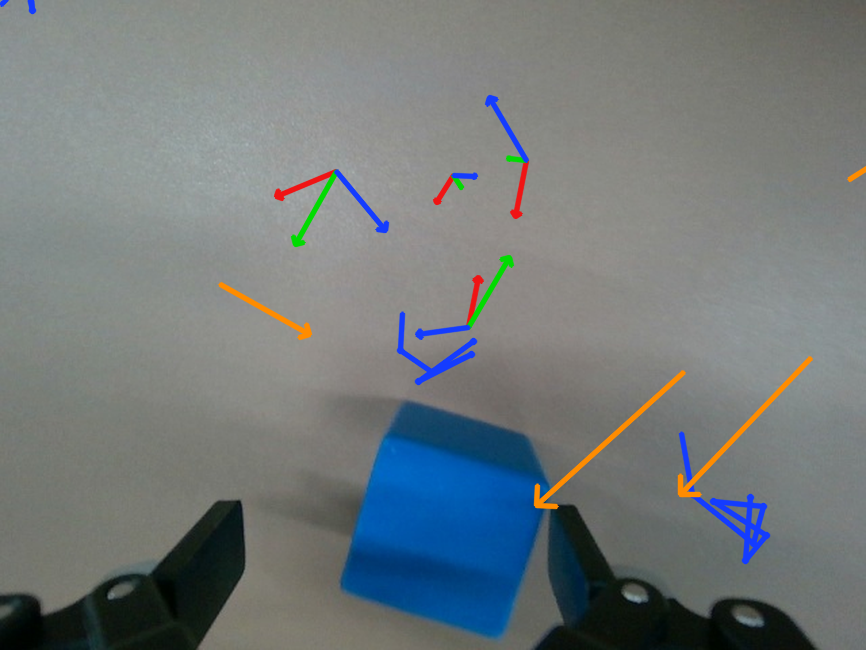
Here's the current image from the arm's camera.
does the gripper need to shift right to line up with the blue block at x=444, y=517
yes

